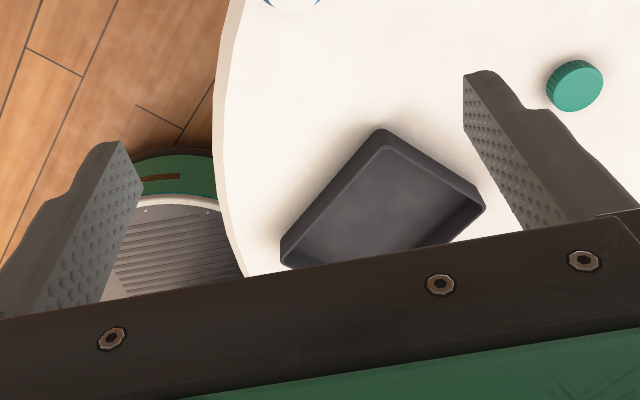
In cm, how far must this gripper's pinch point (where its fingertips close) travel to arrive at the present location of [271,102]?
29.6

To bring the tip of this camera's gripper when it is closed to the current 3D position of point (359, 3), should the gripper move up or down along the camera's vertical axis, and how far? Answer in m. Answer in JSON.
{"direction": "up", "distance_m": 0.138}

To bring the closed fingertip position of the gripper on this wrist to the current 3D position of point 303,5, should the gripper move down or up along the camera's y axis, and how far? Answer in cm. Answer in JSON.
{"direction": "up", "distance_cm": 8.5}

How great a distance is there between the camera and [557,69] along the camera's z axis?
443mm

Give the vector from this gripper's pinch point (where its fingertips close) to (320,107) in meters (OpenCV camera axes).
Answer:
(0.009, -0.064, 0.292)

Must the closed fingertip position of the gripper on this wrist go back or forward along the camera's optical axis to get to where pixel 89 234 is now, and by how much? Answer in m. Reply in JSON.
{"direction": "back", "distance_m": 0.033}

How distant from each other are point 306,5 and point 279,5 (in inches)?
0.58

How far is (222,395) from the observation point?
65 millimetres

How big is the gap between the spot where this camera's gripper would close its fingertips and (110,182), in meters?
0.06

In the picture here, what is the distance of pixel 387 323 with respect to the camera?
6.9 centimetres

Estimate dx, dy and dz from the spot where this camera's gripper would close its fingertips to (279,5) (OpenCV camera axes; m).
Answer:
(-0.014, -0.084, 0.106)

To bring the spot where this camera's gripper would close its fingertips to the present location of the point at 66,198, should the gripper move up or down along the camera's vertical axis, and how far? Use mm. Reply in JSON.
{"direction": "down", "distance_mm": 22}

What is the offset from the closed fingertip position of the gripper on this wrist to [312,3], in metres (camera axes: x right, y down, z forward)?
(0.004, -0.086, 0.107)

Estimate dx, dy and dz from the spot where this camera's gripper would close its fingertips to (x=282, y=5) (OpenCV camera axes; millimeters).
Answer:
(-12, -84, 106)

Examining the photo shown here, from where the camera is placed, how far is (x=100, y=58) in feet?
3.74

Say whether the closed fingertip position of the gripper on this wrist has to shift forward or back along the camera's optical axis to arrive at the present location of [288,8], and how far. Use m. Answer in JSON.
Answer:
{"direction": "forward", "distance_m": 0.107}

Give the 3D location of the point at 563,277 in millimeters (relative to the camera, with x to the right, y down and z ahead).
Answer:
(34, 11, 70)

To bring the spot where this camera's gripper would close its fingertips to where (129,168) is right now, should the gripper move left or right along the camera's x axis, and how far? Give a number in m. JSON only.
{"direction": "left", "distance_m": 0.055}
